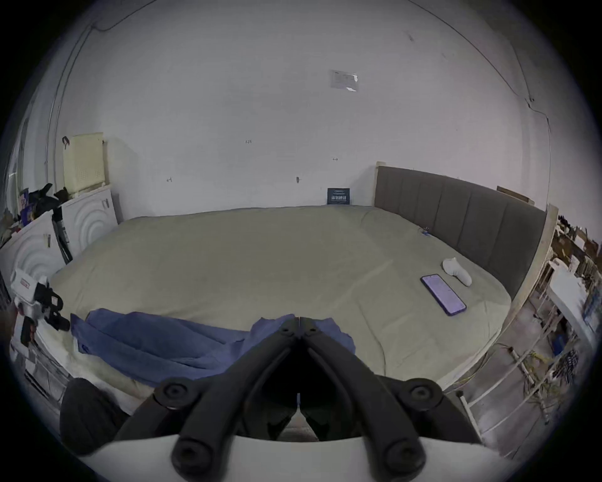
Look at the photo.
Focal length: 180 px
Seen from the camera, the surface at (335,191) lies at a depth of 128.7 centimeters.
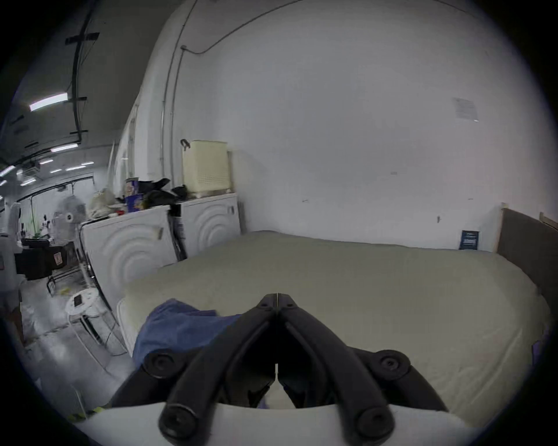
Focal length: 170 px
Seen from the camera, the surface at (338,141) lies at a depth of 101.2 centimeters.
